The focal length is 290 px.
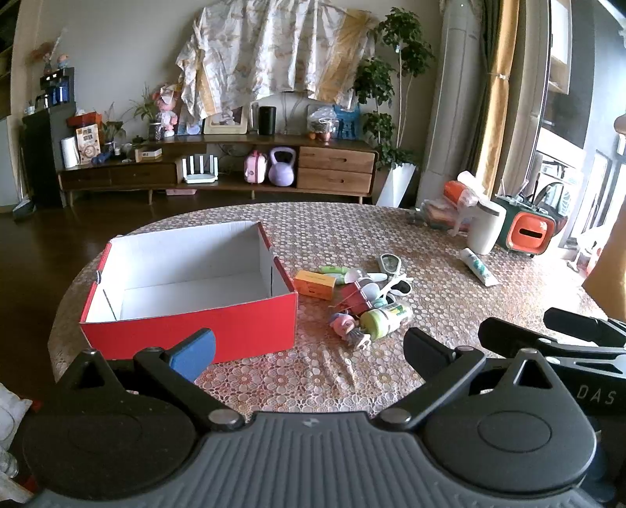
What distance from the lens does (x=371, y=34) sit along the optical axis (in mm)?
1557

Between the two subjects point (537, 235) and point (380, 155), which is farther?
point (380, 155)

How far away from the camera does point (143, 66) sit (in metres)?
1.613

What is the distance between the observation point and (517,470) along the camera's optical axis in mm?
34

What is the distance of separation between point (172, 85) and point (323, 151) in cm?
122.3

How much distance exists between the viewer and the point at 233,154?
207.6 centimetres

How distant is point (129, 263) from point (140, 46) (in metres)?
2.194

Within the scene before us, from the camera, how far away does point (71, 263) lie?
130.7 centimetres

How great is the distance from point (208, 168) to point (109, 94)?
1168 millimetres

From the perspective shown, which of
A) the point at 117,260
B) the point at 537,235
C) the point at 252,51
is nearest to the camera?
the point at 117,260

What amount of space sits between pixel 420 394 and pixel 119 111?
2644mm

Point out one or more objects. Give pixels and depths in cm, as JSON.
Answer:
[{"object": "green-capped jar", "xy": [385, 319], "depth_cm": 42.0}, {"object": "open red box", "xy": [187, 324], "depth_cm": 31.0}, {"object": "orange box", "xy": [315, 284], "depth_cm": 50.3}]

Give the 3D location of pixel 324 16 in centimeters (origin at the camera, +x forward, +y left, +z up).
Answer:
(148.7, -10.5, 166.4)

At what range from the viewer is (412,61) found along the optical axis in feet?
5.051

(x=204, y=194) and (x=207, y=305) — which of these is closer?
(x=207, y=305)

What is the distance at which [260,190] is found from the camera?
1.943 m

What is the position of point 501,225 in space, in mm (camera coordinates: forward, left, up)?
(664, -518, 94)

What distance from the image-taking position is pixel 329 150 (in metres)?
1.794
